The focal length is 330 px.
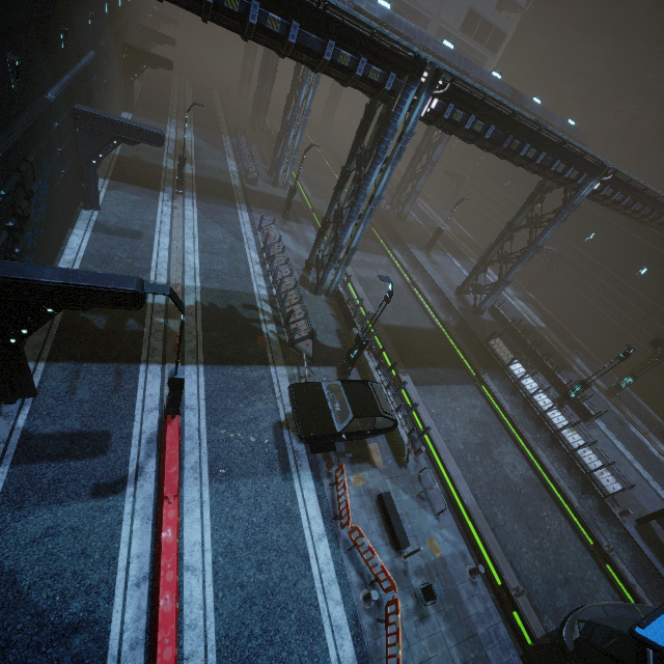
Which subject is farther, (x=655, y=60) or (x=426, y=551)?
(x=655, y=60)

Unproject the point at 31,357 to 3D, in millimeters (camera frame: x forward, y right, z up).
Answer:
(11234, -10164, -860)

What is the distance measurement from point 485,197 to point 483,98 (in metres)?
30.9

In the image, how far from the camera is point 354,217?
669 inches

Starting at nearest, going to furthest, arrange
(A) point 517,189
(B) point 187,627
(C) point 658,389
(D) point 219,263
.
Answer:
(B) point 187,627 → (D) point 219,263 → (C) point 658,389 → (A) point 517,189

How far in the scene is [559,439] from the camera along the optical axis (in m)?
19.0

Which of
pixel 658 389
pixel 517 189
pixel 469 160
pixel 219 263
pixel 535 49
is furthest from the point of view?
pixel 535 49

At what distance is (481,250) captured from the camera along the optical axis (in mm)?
40188

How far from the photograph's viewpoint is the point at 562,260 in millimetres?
33094

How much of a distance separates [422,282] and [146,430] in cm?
2404

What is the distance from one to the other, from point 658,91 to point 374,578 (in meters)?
59.1

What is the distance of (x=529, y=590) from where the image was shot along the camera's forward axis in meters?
13.2

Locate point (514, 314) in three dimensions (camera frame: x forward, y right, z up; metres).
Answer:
(29.72, 16.30, 1.53)

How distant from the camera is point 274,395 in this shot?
13.8 meters

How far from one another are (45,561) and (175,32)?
3380 inches

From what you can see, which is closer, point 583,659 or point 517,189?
point 583,659

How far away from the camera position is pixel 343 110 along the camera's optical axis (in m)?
78.6

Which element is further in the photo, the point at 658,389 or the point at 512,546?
the point at 658,389

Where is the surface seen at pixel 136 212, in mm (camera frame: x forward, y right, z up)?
(19328, -11385, 6976)

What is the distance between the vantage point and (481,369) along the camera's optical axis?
21938 mm

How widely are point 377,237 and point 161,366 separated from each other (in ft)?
83.3

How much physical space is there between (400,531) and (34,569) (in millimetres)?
10074

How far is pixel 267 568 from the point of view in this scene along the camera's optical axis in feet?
31.2
